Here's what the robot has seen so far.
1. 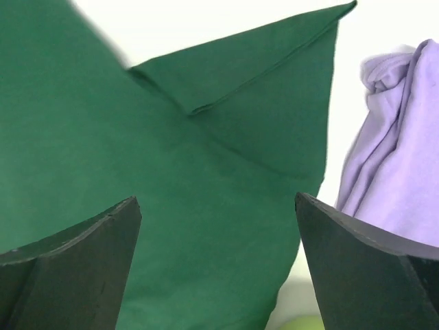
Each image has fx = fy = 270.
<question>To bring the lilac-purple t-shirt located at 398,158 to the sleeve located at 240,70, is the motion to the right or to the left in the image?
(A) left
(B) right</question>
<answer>(A) left</answer>
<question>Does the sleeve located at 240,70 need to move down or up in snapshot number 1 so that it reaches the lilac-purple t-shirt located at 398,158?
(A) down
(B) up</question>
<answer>(A) down</answer>
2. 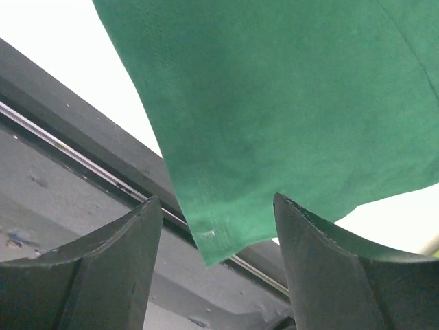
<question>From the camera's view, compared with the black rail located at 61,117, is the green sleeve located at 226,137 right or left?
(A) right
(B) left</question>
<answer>(A) right</answer>
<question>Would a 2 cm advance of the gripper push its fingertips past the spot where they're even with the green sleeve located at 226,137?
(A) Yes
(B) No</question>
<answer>(B) No</answer>
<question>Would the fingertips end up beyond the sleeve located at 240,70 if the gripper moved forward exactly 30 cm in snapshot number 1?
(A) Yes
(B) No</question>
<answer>(A) Yes</answer>
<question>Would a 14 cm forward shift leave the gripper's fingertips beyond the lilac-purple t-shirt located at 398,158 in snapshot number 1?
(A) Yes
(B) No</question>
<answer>(A) Yes</answer>
